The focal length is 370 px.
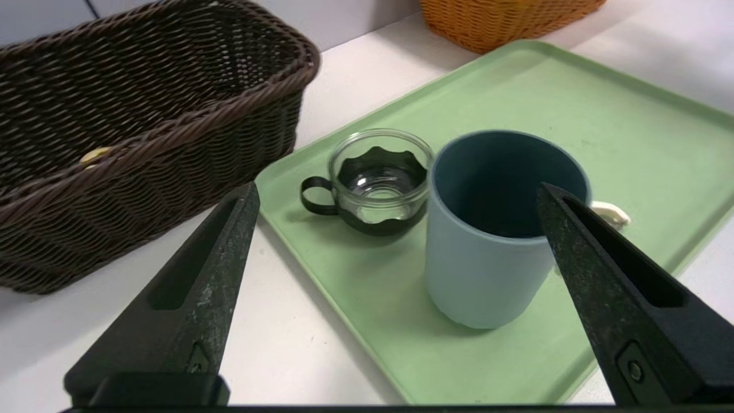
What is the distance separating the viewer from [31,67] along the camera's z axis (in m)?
0.302

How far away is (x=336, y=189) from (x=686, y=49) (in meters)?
0.447

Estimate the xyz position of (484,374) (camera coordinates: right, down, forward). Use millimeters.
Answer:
(71, 99, 214)

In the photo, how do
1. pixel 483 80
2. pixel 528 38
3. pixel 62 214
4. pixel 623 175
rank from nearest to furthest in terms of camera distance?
1. pixel 62 214
2. pixel 623 175
3. pixel 483 80
4. pixel 528 38

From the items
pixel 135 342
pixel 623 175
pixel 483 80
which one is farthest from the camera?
pixel 483 80

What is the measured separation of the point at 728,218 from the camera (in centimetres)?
26.6

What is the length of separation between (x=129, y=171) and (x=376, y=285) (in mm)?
171

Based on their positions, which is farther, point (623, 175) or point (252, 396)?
point (623, 175)

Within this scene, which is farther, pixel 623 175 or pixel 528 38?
pixel 528 38

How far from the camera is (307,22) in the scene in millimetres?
443

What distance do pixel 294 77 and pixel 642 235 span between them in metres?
0.274

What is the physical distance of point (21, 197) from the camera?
0.194 meters

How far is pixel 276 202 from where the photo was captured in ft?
1.007

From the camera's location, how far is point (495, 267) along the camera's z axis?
0.172 meters

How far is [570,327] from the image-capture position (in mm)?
228

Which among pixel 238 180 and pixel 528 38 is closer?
pixel 238 180

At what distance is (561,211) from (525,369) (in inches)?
5.92

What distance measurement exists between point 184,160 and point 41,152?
0.189 meters

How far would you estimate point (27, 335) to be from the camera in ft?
0.823

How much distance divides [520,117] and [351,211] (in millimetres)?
205

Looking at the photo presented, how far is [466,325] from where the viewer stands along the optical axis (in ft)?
0.759

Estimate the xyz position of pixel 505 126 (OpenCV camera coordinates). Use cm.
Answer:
(13.5, -7.4, 35.0)

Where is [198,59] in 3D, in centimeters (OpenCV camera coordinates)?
(-17.0, -14.9, 38.0)
